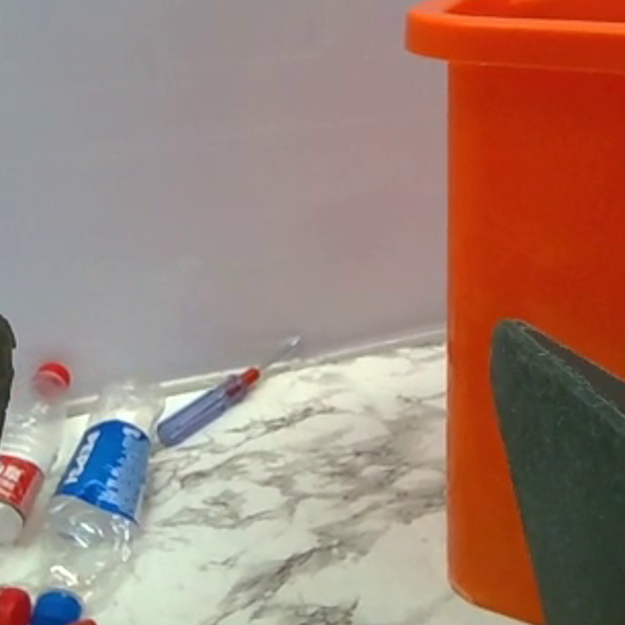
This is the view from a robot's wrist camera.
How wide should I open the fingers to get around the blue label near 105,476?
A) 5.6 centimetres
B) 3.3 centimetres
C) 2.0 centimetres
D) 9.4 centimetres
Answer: A)
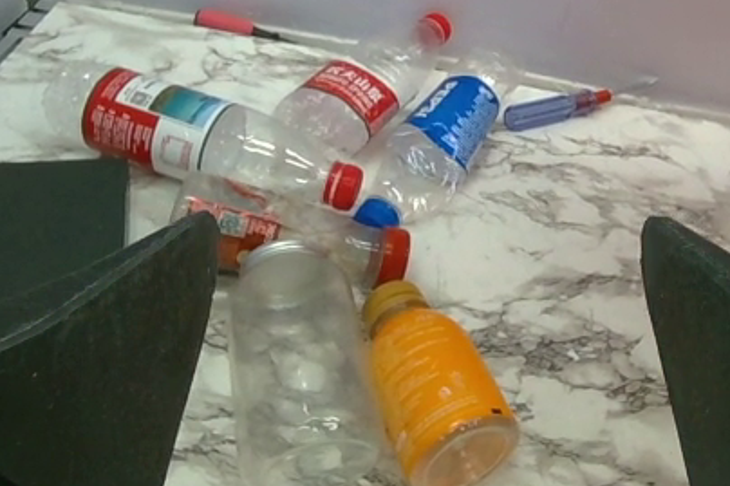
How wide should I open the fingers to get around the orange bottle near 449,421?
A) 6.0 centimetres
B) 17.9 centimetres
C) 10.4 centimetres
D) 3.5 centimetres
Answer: A)
